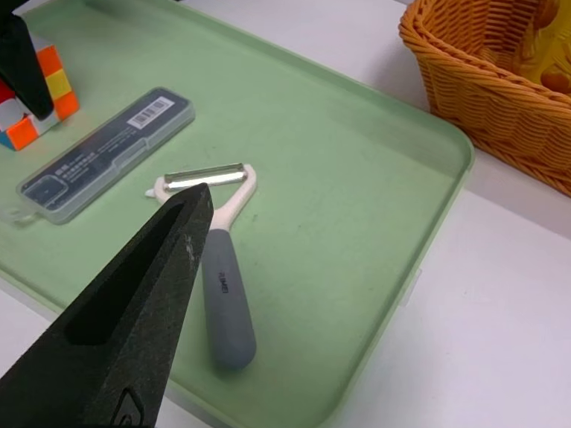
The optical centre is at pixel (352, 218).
Can you work out the 3D position of the peeler relative to the camera? Please use x right, y down, z forward and give the numbers in centimeters.
(-7.1, 2.7, 26.7)
